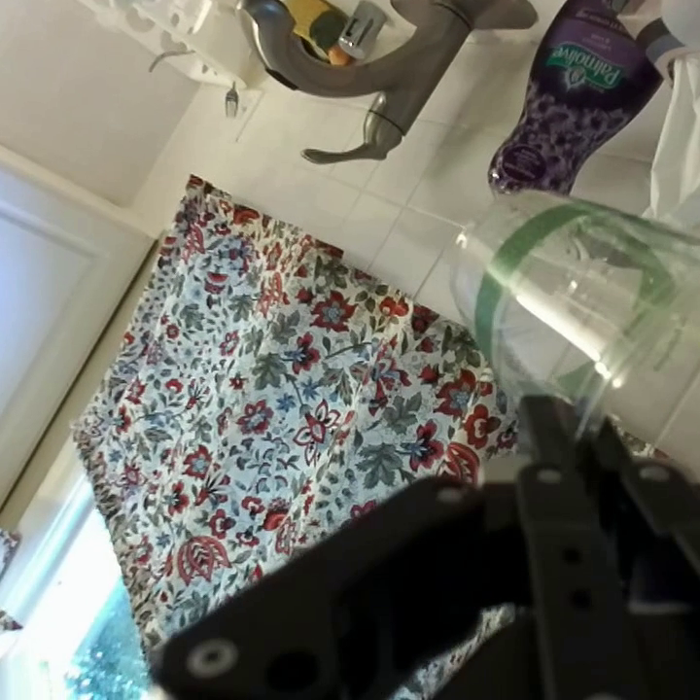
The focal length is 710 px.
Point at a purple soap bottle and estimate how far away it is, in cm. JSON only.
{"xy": [580, 98], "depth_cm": 56.5}
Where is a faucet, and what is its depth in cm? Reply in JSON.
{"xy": [397, 67], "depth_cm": 83.9}
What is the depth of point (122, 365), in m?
1.151
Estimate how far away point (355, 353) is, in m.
0.731
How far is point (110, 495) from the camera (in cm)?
100.5
